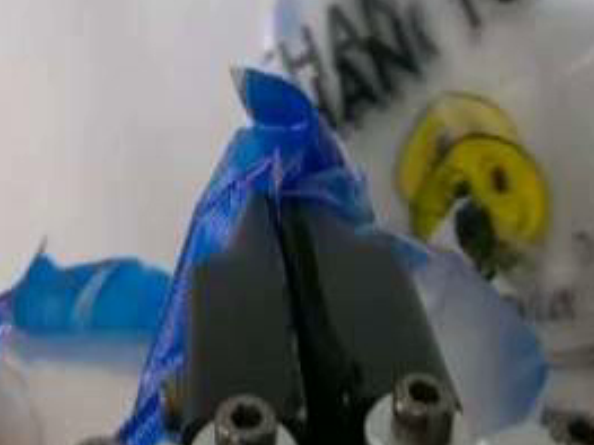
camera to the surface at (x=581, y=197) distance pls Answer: 39.3 cm
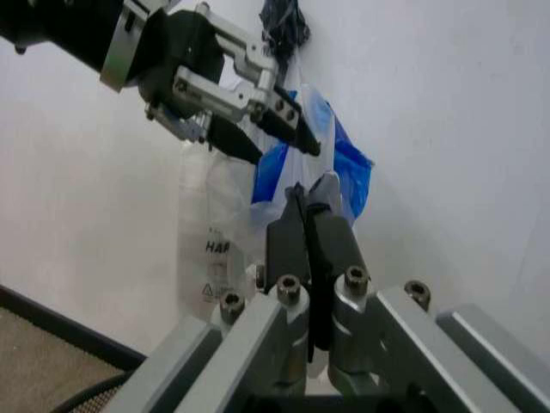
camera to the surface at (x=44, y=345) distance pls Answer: 69.4 cm
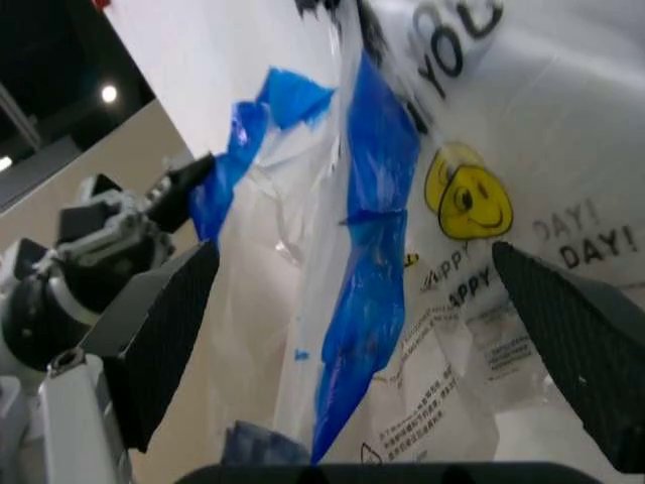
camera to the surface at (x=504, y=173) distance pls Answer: 24.5 cm
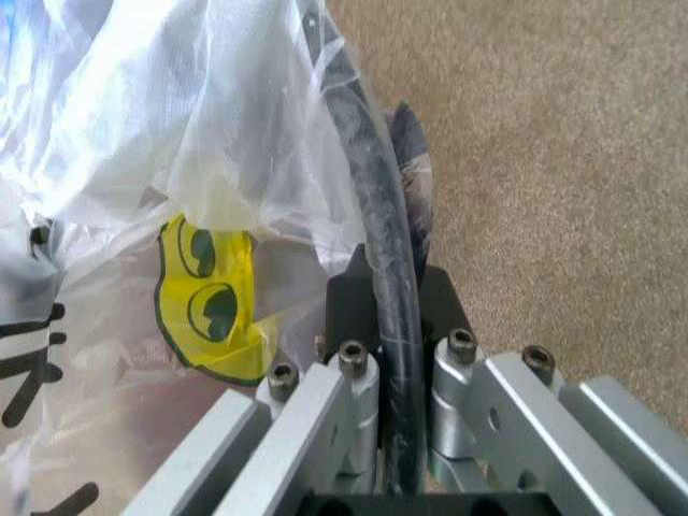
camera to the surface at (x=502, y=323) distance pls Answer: 32.3 cm
